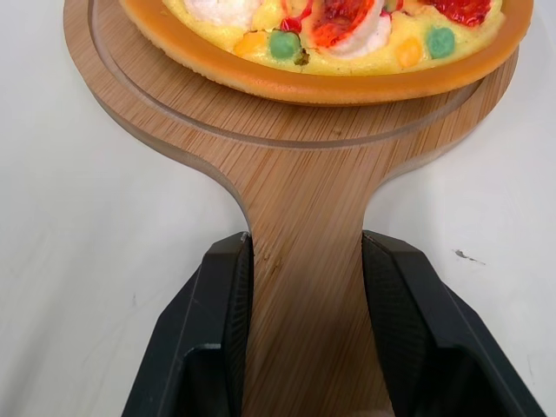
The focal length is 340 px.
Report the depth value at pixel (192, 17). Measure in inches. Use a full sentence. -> Measured from the camera, pixel (192, 17) is 4.5 inches away.
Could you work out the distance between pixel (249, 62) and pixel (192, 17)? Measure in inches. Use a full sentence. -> From pixel (249, 62) to pixel (192, 17) it is 1.1 inches.
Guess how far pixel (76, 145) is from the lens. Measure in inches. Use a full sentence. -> The distance between the camera and pixel (76, 145) comes out to 4.9 inches.
